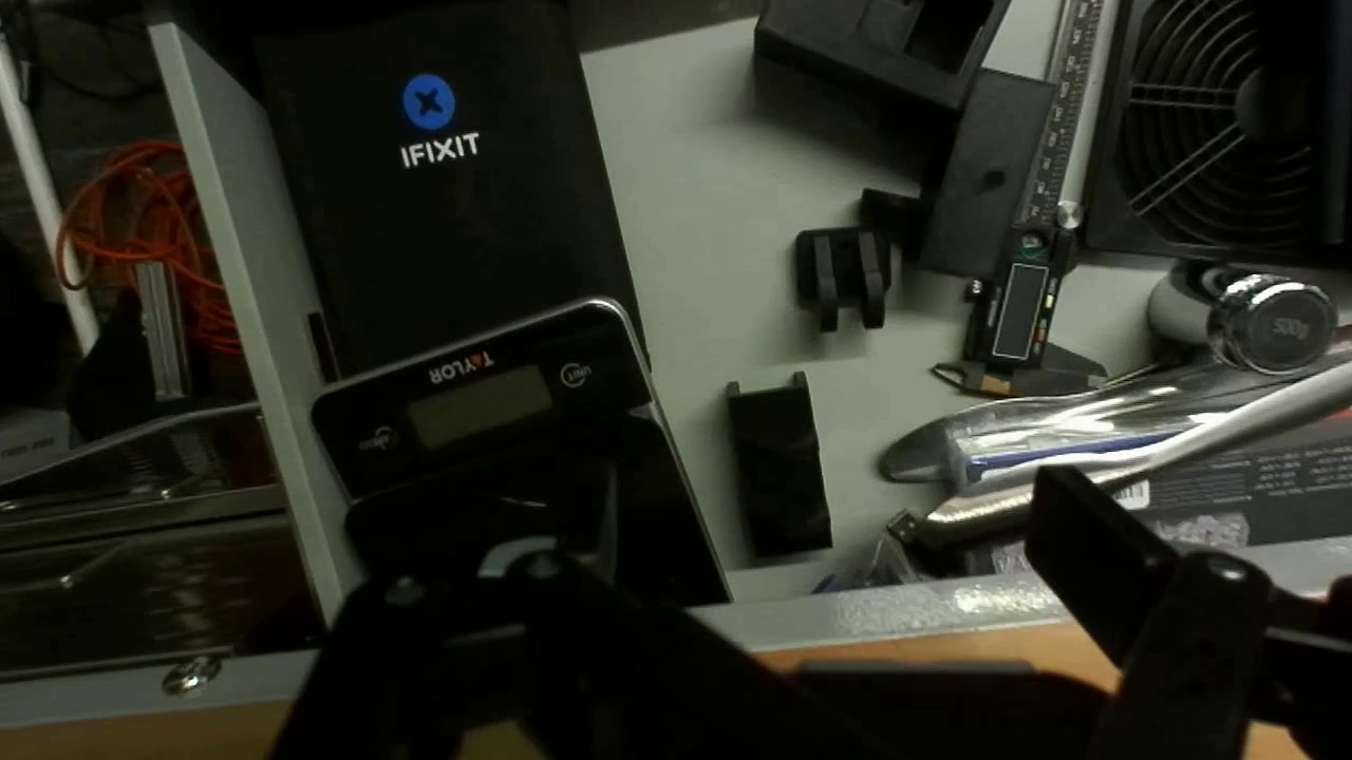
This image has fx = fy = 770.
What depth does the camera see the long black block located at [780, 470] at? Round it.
The camera is 0.35m from the long black block located at [780, 470].

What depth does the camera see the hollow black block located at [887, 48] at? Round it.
The camera is 0.29m from the hollow black block located at [887, 48].

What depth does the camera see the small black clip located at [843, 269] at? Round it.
The camera is 0.33m from the small black clip located at [843, 269].

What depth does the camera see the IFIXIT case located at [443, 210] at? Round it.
The camera is 0.33m from the IFIXIT case located at [443, 210].

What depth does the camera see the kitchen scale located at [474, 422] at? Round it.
The camera is 0.34m from the kitchen scale located at [474, 422].

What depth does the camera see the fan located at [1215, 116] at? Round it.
The camera is 0.31m from the fan located at [1215, 116].

